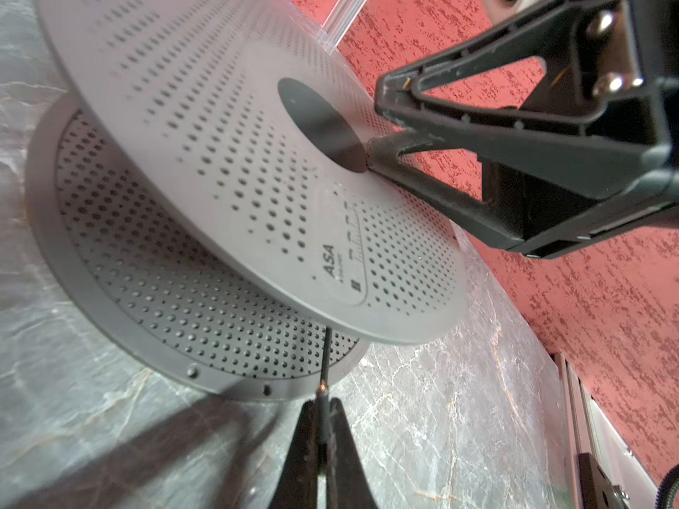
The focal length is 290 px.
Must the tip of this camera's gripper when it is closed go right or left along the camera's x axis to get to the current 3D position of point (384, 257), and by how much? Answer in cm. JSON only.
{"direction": "right", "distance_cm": 2.3}

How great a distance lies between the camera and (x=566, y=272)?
0.477 metres

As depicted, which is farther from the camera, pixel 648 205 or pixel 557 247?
pixel 557 247

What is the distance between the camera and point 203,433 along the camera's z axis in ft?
0.312

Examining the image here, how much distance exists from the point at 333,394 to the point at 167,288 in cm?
8.9

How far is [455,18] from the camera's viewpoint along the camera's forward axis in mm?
512

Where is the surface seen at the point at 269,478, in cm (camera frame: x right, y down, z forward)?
(-2.6, 7.6, 10.2)

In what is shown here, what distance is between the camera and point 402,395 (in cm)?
17.6

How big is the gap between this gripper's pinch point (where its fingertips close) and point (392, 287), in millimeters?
47

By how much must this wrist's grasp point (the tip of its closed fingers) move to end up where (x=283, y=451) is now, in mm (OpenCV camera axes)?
(-15, 21, 17)

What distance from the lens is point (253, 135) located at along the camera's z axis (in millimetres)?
86

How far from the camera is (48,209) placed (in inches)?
3.74

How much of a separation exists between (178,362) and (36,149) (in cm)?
9.4

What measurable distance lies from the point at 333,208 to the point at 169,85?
0.185 ft

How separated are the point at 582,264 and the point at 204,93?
22.25 inches

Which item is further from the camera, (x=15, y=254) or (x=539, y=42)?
(x=539, y=42)

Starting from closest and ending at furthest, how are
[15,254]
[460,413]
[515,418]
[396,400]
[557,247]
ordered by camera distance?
[15,254], [557,247], [396,400], [460,413], [515,418]

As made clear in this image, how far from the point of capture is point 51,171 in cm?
10.2

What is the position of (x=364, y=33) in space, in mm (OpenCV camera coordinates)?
(51, -435, 604)

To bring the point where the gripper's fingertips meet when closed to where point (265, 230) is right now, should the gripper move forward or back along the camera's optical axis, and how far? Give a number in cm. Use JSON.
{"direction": "back", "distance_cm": 2.5}

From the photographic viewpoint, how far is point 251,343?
12.4 centimetres

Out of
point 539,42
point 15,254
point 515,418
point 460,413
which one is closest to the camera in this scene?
point 15,254

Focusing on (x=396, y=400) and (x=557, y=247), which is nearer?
(x=557, y=247)

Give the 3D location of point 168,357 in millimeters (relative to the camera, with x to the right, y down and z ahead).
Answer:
(-61, 35, 99)

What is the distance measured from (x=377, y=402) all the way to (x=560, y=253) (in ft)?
0.367

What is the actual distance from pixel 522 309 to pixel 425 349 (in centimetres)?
38.9

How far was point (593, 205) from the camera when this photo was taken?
0.327 ft
